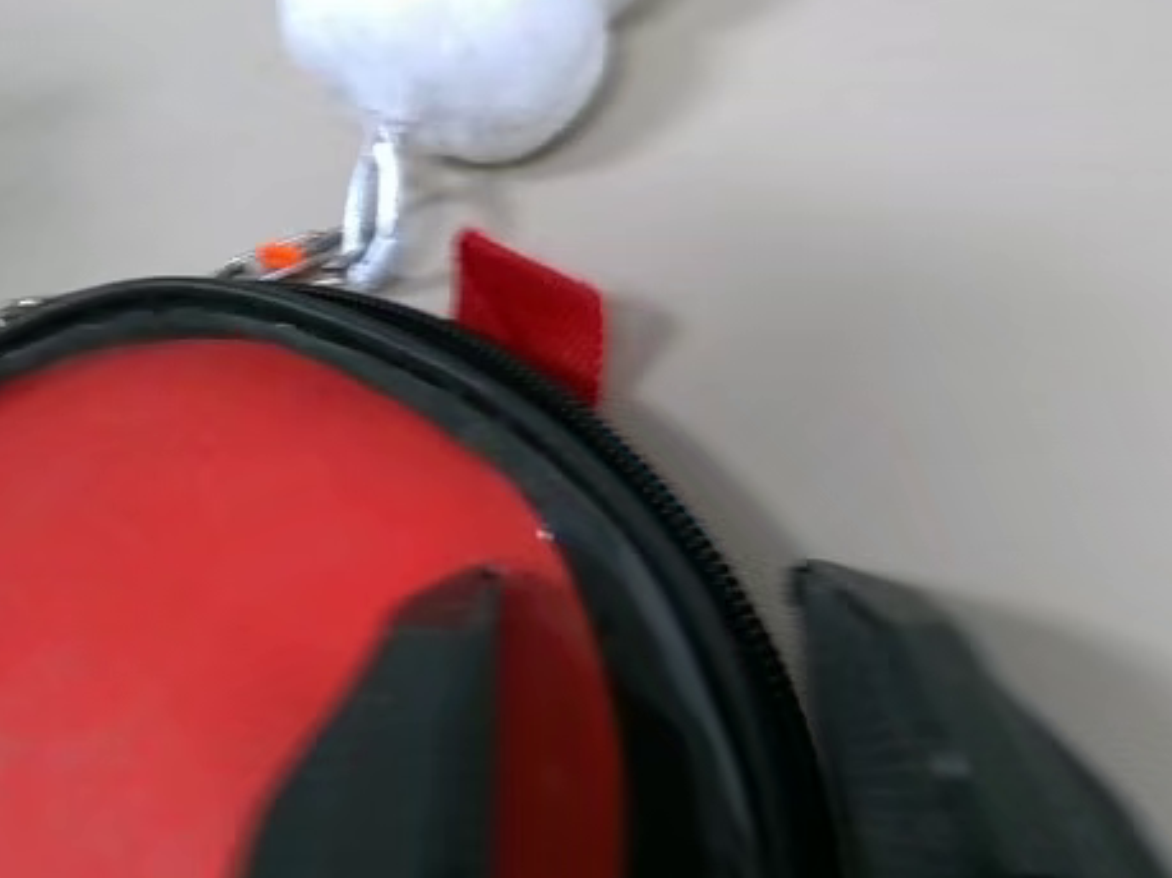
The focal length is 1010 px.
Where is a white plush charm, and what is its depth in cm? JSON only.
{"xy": [450, 16], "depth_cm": 13.7}
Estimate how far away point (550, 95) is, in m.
0.144
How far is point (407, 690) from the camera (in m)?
0.078
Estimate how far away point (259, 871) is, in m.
0.065
